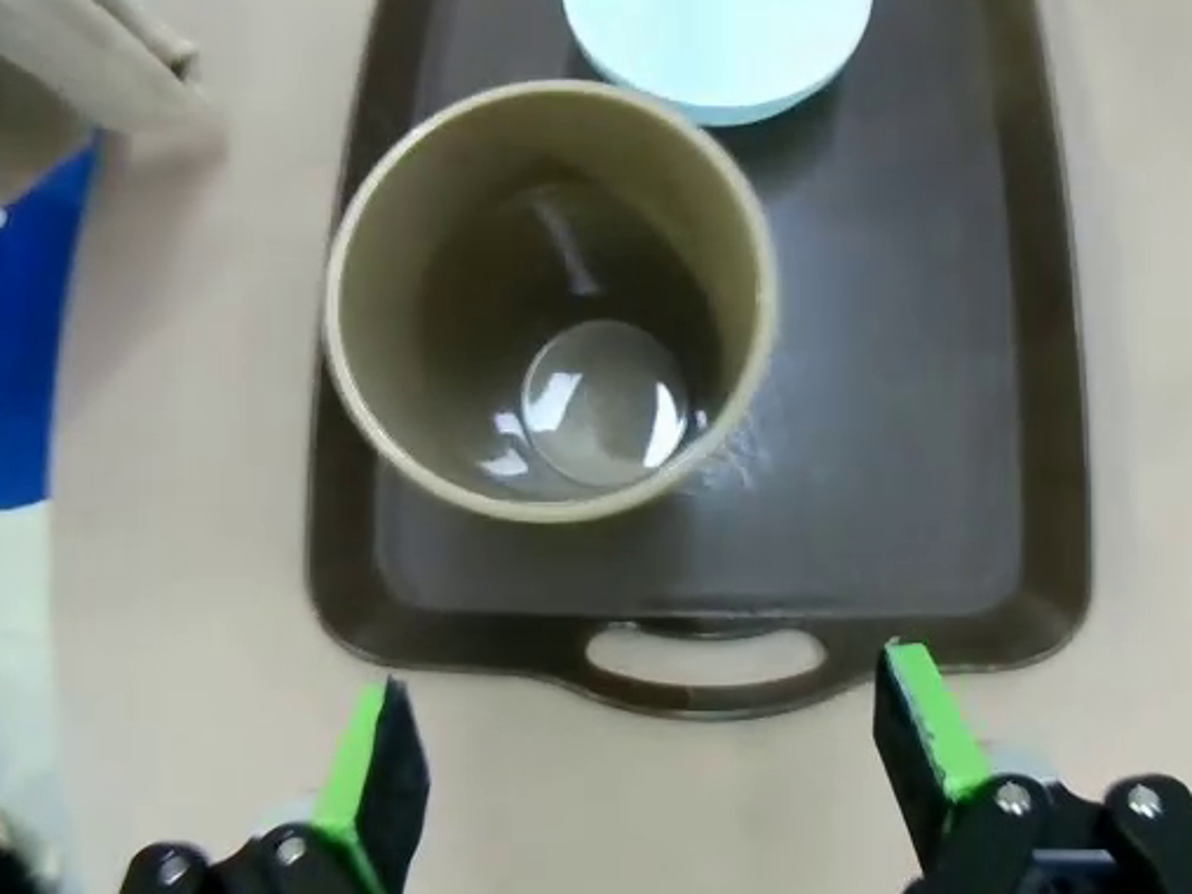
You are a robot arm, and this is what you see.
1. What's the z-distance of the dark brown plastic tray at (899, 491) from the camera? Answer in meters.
0.32 meters
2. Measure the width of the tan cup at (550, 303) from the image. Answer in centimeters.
9 centimeters
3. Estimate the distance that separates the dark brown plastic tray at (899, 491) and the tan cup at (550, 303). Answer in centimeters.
15 centimeters
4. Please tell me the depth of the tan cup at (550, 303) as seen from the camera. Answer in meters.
0.30 meters
